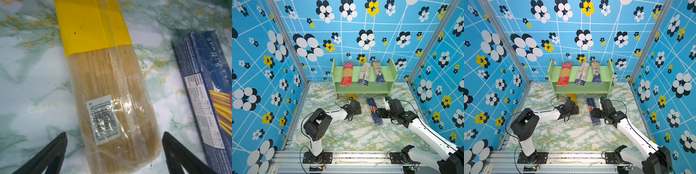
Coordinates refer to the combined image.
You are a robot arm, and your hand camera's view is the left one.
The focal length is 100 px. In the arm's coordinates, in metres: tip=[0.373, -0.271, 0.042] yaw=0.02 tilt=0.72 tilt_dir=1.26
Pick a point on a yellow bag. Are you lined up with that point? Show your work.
Yellow bag: pixel (104, 72)
Where the gripper would land if lowered straight down: (113, 137)
Gap right in the image ≈ -0.010 m
Gap up in the image ≈ 0.058 m
Image right, in the arm's axes = (cos(yaw), sin(yaw)) = (cos(0.02), sin(0.02)) = (1.000, 0.020)
Image up, in the arm's axes = (-sin(yaw), cos(yaw)) = (-0.020, 1.000)
Move = gap right × image right + gap up × image up = -0.010 × (1.000, 0.020) + 0.058 × (-0.020, 1.000) = (-0.011, 0.058) m
Goal = tip + move = (0.373, -0.271) + (-0.011, 0.058) = (0.362, -0.213) m
Distance to move = √((-0.011)² + 0.058²) = 0.059 m
Lined up (within 0.02 m)? 0.059 ≥ 0.02, so no
